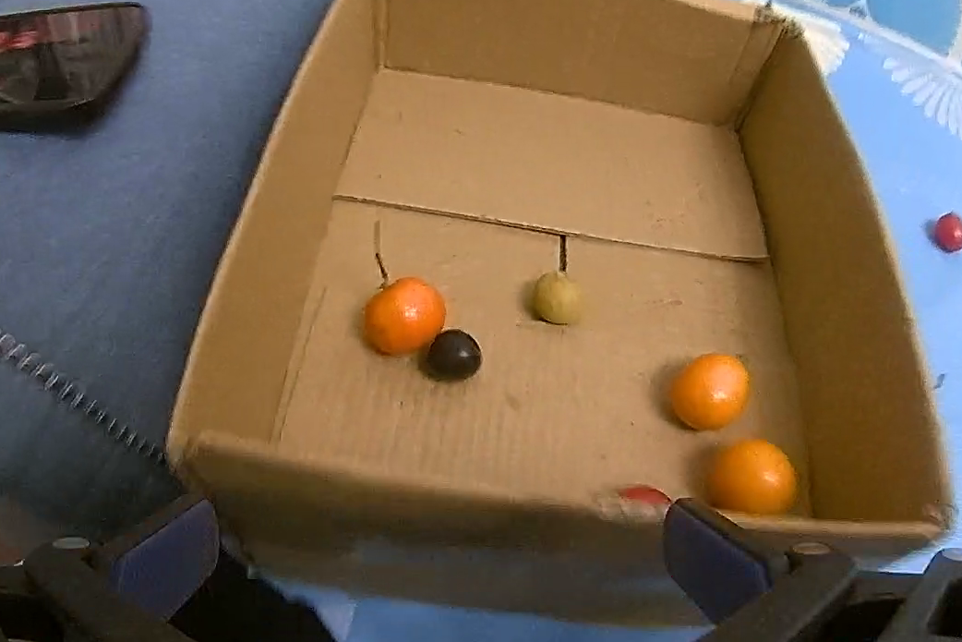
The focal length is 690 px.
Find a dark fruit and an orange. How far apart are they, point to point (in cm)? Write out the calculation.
Dark fruit: pixel (451, 359), depth ≈ 31.3 cm
Orange: pixel (707, 393), depth ≈ 30.0 cm
Gap in the image plane ≈ 11.9 cm
Depth gap = 31.3 − 30.0 = 1.3 cm
Total distance = √(gap in the image plane² + depth gap²) = √(11.9² + 1.3²) = 12.0 cm
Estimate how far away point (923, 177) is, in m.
0.481
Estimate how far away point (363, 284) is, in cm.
35.6
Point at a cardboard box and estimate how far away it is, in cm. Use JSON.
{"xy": [476, 105], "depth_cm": 43.7}
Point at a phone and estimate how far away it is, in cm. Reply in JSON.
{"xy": [46, 67], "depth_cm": 23.4}
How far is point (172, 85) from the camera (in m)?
0.272
